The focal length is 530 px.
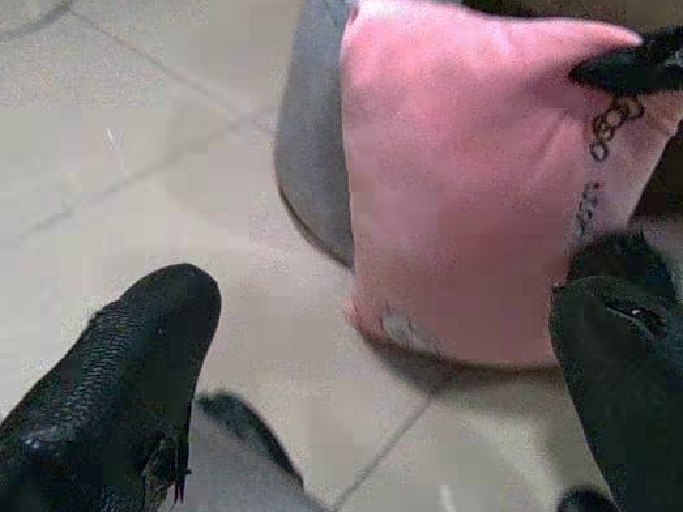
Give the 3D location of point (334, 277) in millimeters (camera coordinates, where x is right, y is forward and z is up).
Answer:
(-8, 728, -29)

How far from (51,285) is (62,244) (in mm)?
76

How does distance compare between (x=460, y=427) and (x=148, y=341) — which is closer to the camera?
(x=148, y=341)

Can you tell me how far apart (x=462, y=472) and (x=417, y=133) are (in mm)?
358

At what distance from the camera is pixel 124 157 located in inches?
35.11

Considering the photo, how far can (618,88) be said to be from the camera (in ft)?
1.182

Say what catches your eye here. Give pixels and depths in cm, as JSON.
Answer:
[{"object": "pillow", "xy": [477, 163], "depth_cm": 42.6}]

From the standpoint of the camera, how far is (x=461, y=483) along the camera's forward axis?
555 millimetres

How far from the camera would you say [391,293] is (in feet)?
1.822

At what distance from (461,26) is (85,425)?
412 mm

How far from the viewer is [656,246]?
0.373 meters

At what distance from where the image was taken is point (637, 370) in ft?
0.243

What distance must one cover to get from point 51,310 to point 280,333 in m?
0.298

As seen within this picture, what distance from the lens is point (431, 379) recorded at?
2.075ft

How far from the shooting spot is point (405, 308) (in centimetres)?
56.1

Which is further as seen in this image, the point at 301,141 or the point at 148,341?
the point at 301,141

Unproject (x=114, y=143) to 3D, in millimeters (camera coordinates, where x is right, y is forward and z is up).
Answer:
(-389, 914, 194)

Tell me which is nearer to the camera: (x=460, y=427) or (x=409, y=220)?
(x=409, y=220)
